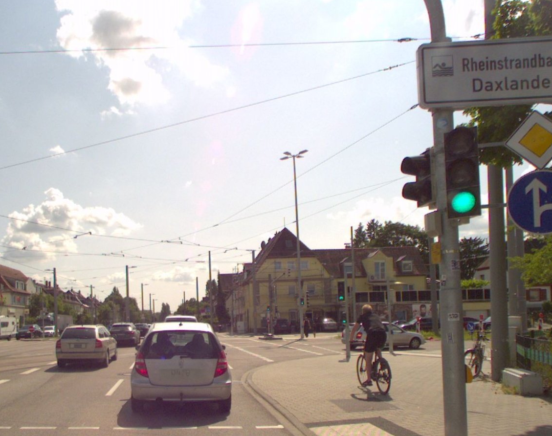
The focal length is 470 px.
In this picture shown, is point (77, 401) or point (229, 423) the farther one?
point (77, 401)

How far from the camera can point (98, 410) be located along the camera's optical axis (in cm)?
751

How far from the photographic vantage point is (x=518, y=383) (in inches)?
358

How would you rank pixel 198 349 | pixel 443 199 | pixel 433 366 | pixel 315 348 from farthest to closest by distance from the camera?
pixel 315 348
pixel 433 366
pixel 198 349
pixel 443 199

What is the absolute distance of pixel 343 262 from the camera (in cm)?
6009

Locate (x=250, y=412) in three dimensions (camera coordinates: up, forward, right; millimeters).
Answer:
(-3238, 7714, -418)

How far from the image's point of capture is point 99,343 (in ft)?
45.3

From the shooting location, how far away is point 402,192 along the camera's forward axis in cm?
556

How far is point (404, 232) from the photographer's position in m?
79.1

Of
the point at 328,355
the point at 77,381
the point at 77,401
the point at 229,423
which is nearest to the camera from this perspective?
the point at 229,423

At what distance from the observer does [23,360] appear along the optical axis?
17085 millimetres

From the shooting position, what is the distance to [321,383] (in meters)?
11.1

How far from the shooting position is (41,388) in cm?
984

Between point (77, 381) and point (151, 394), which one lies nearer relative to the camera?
point (151, 394)

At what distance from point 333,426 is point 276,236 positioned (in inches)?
2296

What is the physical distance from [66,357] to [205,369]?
8460 mm

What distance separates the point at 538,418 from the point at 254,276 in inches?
2014

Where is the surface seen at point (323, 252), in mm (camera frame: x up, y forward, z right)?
(-4497, 62510, 5462)

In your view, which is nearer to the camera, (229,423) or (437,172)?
(437,172)

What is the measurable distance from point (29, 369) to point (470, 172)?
45.7 feet

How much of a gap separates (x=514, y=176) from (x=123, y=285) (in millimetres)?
55901

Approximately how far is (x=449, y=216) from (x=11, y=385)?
1014cm

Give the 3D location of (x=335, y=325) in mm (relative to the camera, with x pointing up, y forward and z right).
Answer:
(-11398, 51980, 5997)
